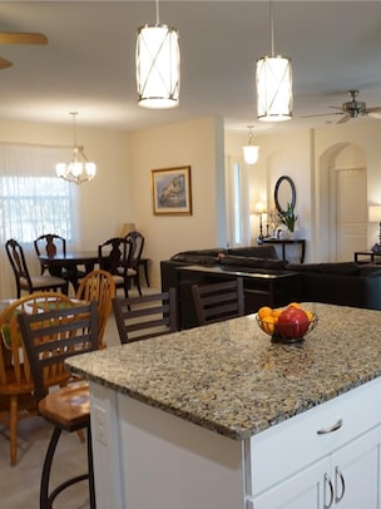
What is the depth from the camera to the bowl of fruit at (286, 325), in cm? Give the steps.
Edge pixels: (258, 326), (318, 318)
Physical size parallel to the image plane ≈ 22.1 cm
Apparent size = √((318 - 258)² + (326 - 318)²) = 61 px
Focal length ≈ 530 px
Depth = focal length × physical size / apparent size = 530 × 22.1 / 61 = 192.0 cm
